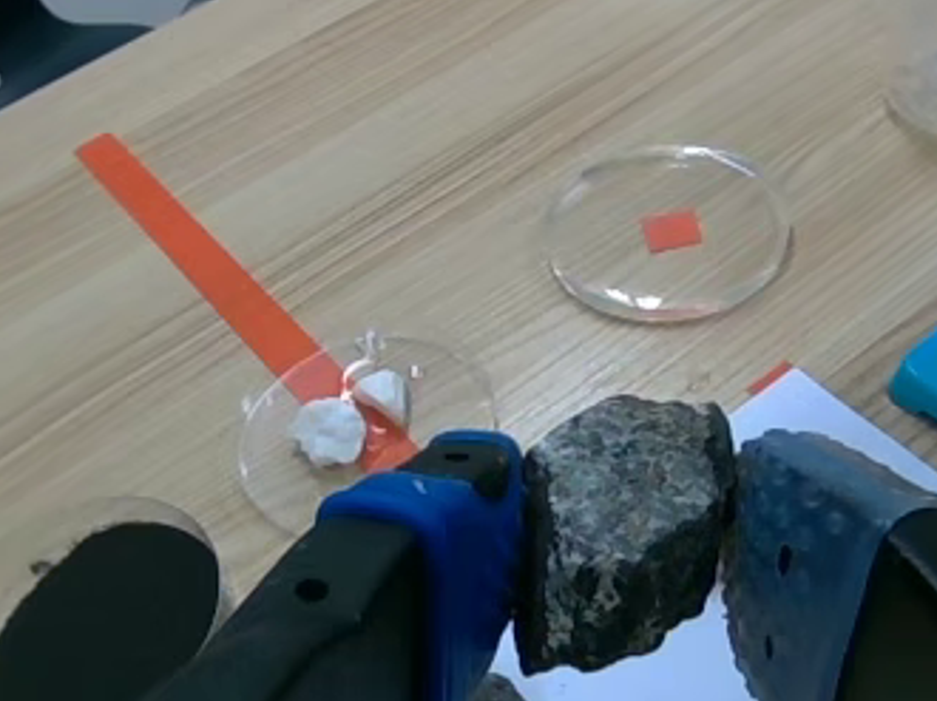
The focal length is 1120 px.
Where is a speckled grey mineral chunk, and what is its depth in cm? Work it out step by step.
Pixel: (626, 506)
Edges: (616, 660), (635, 397)
Apparent size = √((635 − 616)² + (660 − 397)²) = 264 px
Physical size ≈ 3.4 cm
Depth = focal length × physical size / apparent size = 1120 × 3.4 / 264 = 14.4 cm
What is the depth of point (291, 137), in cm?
48.4
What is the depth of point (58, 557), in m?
0.361
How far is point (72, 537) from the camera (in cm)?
36.7
